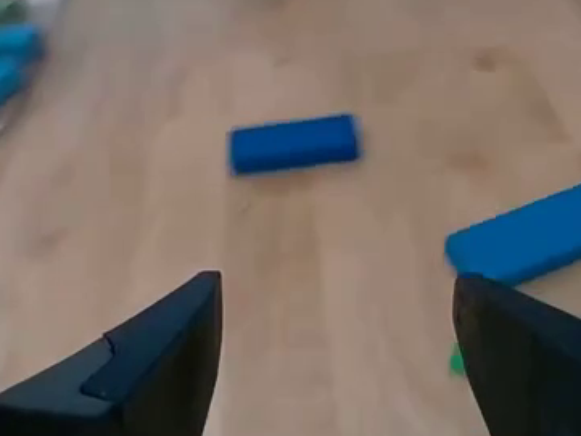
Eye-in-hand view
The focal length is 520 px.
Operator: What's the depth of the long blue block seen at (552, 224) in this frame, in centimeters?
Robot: 23.1cm
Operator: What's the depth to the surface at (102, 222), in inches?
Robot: 11.3in
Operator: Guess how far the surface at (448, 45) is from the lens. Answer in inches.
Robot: 13.3in
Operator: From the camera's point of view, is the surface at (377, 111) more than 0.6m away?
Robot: No
